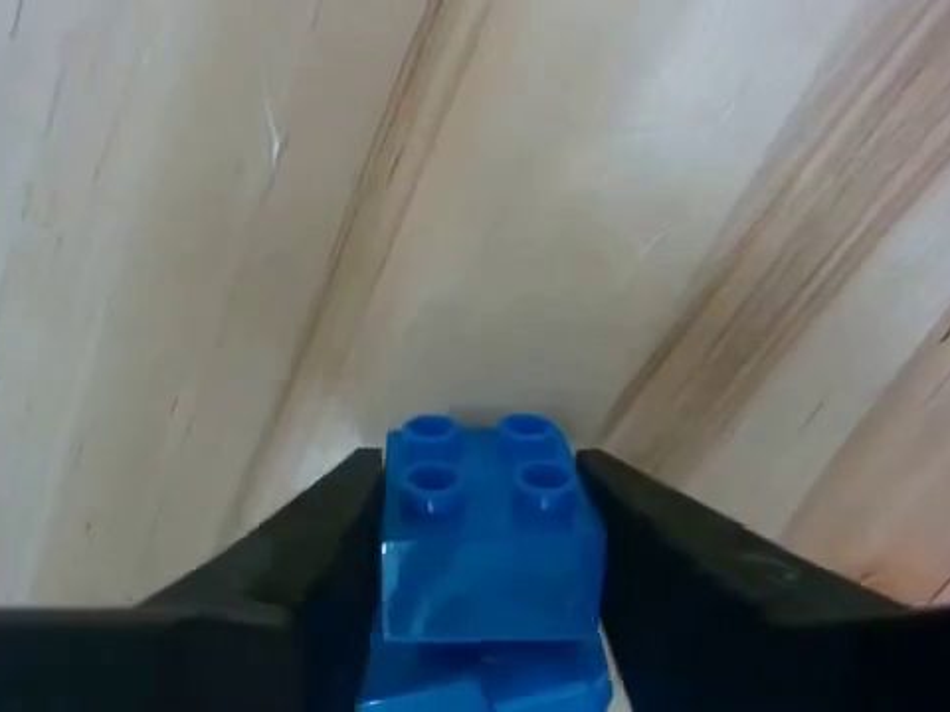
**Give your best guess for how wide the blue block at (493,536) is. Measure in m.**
That'd be about 0.030 m.

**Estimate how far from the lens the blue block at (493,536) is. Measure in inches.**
It's roughly 3.3 in from the lens.

